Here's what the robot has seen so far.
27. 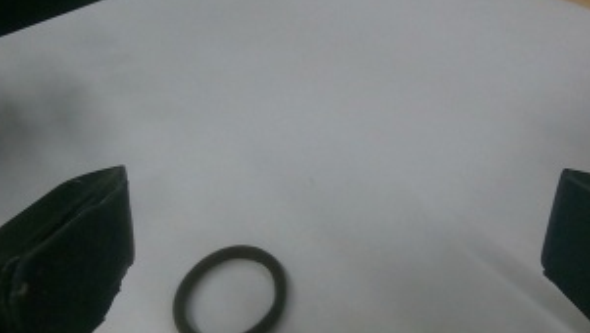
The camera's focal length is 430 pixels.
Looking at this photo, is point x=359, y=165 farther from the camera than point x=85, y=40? No
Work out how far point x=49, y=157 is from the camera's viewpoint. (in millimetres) Around 251 millimetres
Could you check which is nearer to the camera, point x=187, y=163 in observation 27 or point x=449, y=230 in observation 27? Point x=449, y=230 in observation 27
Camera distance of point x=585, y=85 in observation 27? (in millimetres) Around 263 millimetres
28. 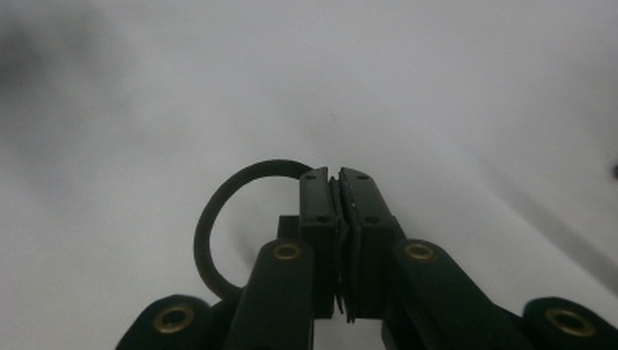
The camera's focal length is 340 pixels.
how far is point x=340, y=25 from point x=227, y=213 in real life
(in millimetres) Around 139 millimetres
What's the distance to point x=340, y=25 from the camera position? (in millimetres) Around 216 millimetres
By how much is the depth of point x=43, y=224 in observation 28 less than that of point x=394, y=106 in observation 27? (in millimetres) 107 millimetres
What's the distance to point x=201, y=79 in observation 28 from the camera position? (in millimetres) Around 197 millimetres
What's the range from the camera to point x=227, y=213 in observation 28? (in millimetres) Around 156 millimetres
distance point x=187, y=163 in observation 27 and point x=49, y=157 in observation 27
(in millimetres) Around 85 millimetres
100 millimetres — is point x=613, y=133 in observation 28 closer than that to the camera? No
